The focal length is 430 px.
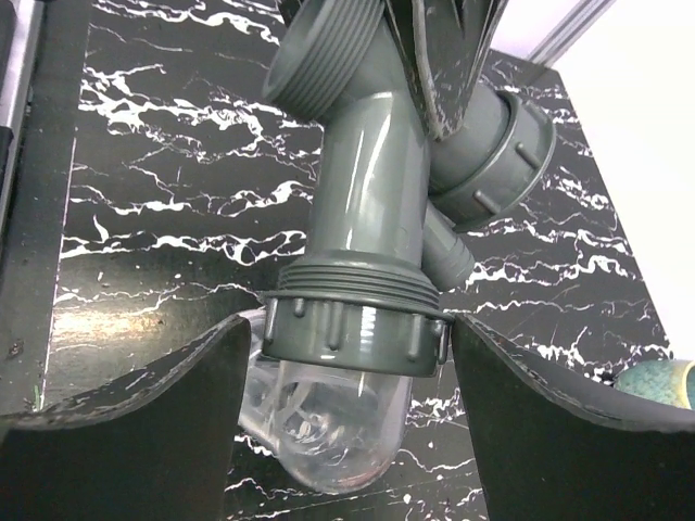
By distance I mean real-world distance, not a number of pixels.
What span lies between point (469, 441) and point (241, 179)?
0.321 meters

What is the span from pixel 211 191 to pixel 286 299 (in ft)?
0.904

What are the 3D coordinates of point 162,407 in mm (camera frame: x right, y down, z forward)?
(-37, 28, 83)

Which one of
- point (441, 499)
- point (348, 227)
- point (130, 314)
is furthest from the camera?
point (441, 499)

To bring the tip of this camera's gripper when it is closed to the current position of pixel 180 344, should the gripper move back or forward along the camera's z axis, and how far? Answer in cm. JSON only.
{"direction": "forward", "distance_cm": 17.1}

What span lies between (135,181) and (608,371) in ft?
1.793

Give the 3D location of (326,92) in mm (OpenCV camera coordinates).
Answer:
(-8, -57, 139)

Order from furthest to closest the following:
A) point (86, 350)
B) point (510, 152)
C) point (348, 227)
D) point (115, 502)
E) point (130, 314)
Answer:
1. point (130, 314)
2. point (86, 350)
3. point (510, 152)
4. point (348, 227)
5. point (115, 502)

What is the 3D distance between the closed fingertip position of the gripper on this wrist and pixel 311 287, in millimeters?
23

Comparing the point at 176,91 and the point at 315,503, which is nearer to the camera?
the point at 315,503

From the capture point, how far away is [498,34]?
69.7cm

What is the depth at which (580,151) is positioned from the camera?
2.209ft

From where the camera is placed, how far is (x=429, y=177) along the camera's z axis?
16.8 centimetres

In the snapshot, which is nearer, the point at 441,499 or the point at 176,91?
the point at 441,499

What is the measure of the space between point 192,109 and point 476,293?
344 mm

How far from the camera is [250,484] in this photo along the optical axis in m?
0.302

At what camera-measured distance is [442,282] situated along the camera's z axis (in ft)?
0.555

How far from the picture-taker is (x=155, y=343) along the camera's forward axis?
0.313 meters

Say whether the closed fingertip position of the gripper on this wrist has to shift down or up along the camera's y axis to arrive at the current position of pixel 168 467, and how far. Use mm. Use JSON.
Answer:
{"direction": "down", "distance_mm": 22}

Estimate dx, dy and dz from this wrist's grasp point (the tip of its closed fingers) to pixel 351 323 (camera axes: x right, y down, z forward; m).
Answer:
(0.002, -0.002, -0.022)

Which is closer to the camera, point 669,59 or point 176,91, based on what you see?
point 176,91

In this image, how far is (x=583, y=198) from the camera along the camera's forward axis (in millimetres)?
624

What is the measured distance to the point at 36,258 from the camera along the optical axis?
0.305 metres

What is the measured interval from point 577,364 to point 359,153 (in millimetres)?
453

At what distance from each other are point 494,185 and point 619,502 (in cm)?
13.0

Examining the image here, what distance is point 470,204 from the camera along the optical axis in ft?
0.570

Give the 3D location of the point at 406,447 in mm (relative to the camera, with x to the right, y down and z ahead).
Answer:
(47, 156, 361)
